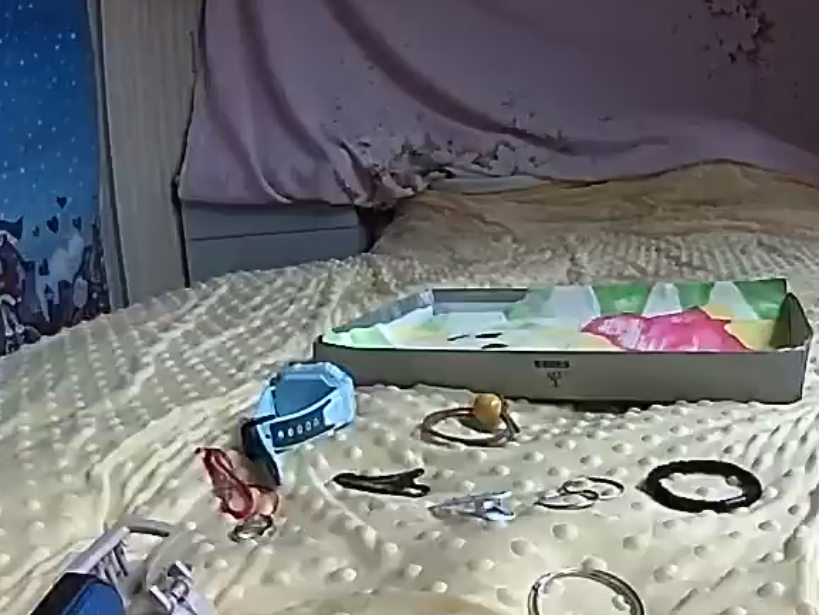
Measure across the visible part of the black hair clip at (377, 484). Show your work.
True size ≈ 4.7 cm
Edge pixels: (340, 487), (426, 482)
Size in pixels = sqrt((426 - 340)^2 + (487 - 482)^2) = 86 px
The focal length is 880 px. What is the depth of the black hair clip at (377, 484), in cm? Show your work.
Depth = focal length * true size / size in pixels = 880 * 4.7 / 86 = 48.1 cm
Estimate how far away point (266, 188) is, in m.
1.76
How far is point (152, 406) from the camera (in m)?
0.58
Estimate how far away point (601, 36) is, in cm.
194.5
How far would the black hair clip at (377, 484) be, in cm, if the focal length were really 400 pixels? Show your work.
Depth = focal length * true size / size in pixels = 400 * 4.7 / 86 = 21.9 cm
